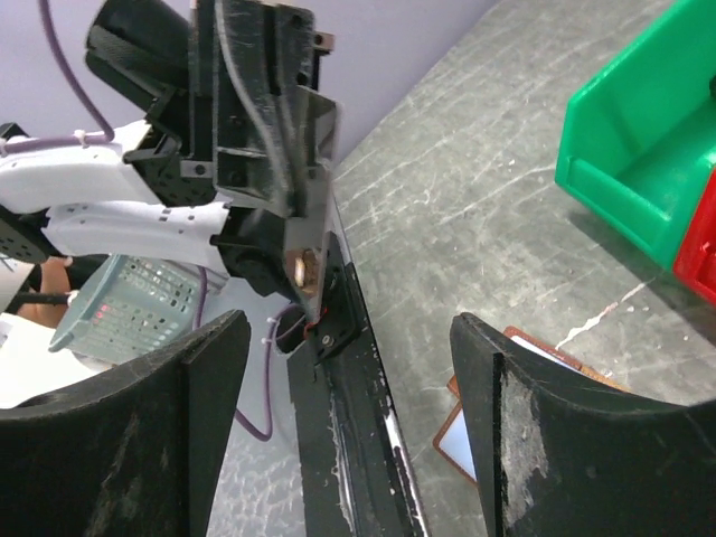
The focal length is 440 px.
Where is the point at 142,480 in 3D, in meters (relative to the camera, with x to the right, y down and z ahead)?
(-0.041, 0.040, 0.080)

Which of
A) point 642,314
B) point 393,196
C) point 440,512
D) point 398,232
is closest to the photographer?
point 642,314

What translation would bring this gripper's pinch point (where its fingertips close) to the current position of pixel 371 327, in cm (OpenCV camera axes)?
(0.9, 4.7, 30.9)

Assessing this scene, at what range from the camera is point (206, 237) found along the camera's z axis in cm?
43.7

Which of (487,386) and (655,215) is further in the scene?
(655,215)

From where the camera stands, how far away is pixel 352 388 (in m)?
0.429

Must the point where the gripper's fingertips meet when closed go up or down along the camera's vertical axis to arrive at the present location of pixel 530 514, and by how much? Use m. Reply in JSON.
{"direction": "down", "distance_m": 0.029}

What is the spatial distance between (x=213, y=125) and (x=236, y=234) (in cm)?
20.0

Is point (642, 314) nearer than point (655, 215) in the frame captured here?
No

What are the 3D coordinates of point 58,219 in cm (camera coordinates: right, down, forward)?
(-31.7, -4.7, 44.9)

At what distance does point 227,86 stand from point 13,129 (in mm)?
335

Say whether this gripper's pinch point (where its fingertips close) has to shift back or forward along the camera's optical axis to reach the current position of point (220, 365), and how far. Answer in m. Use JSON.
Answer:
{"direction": "back", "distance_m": 0.025}

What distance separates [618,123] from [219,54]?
0.886ft

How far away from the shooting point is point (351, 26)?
63.5 cm

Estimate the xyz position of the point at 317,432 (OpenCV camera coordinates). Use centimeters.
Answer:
(-4.8, 16.2, 42.6)

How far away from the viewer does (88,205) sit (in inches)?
17.82

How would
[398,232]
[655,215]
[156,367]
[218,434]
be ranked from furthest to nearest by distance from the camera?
[398,232], [655,215], [218,434], [156,367]

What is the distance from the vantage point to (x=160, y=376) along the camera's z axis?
3.60 inches

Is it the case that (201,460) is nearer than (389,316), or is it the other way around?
(201,460)

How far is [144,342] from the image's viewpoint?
33.30 inches

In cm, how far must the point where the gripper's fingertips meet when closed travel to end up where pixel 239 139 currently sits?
14.1

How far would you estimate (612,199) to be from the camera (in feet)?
0.932

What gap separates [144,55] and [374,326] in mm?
306

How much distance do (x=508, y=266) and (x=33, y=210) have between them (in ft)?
1.503

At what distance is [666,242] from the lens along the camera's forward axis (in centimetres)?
24.3

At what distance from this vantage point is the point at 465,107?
1.788 ft

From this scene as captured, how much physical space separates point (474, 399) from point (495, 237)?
30.0 cm
